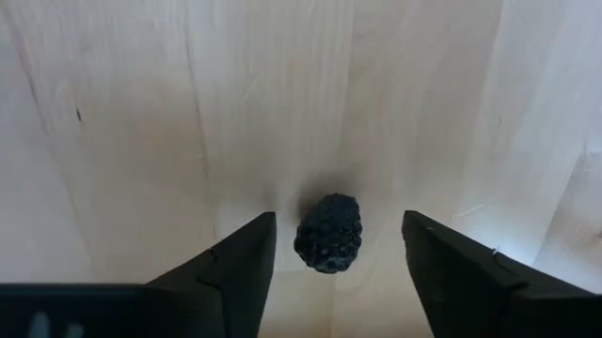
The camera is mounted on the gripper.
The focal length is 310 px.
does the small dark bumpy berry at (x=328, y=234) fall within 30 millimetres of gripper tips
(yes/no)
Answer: Yes.
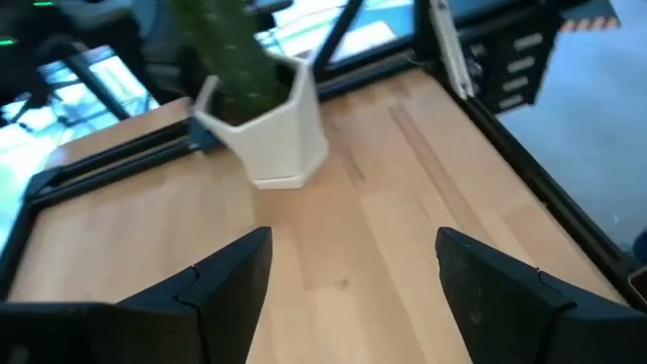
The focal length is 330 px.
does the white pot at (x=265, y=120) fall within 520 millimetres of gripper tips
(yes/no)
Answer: Yes.
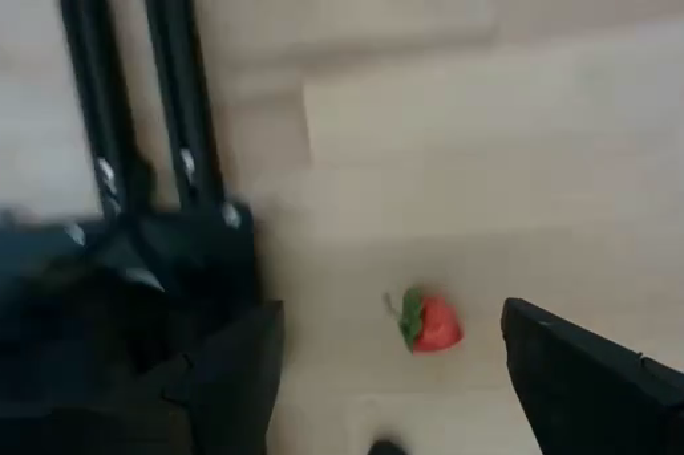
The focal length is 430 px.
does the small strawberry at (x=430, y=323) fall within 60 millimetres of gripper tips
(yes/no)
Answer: No.
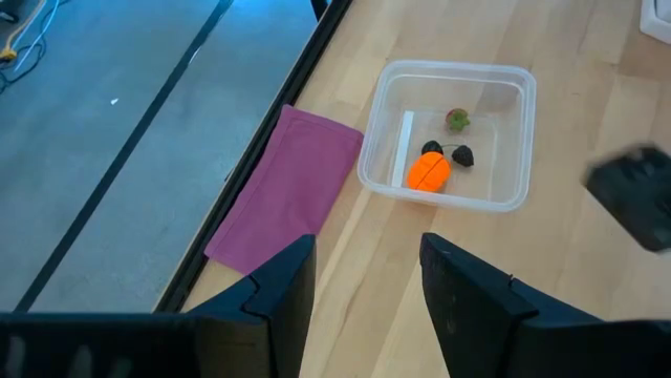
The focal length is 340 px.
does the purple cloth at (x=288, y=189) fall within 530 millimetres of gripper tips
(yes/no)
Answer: Yes.
